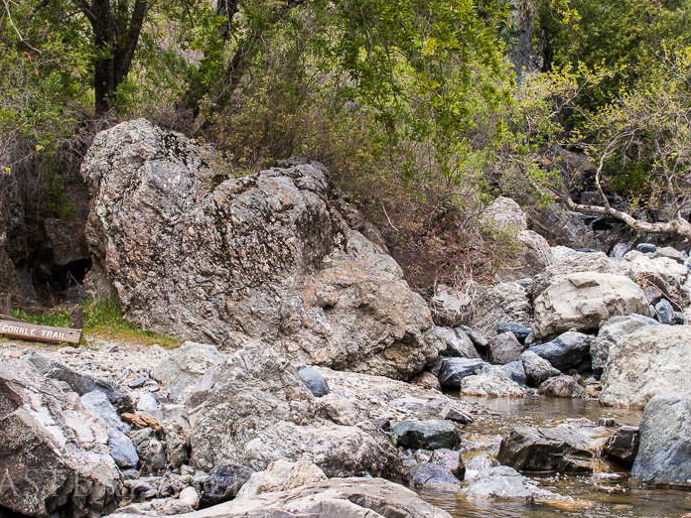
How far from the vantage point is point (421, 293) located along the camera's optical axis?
13784 millimetres

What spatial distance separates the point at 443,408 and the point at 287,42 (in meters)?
7.51

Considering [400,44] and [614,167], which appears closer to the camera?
[400,44]

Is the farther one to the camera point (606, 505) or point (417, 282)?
point (417, 282)

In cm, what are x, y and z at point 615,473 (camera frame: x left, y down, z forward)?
(-258, 206, 643)

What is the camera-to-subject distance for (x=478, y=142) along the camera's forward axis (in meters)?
20.9

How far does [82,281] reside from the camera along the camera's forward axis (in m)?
12.2

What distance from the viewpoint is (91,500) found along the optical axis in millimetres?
4499

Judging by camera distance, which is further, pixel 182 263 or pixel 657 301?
pixel 657 301

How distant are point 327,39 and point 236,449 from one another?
28.3ft

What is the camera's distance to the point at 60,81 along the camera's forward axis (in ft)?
37.1

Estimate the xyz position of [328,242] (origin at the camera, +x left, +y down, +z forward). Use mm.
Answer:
(286, -266, 10785)

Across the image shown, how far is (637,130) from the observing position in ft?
74.0

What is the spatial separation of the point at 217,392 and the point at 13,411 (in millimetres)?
1771

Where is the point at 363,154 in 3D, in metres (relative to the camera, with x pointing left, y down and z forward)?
(-0.35, -2.01, 12.74)

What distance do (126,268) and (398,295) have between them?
13.9 feet

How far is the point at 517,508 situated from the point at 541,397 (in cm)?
475

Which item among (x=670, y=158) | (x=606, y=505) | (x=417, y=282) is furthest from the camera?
(x=670, y=158)

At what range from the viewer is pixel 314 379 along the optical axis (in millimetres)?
7566

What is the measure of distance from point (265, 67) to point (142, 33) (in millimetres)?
2731

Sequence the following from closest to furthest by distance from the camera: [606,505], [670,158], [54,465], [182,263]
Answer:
[54,465]
[606,505]
[182,263]
[670,158]

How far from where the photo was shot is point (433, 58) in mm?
8872

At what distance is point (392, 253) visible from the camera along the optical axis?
13942 mm
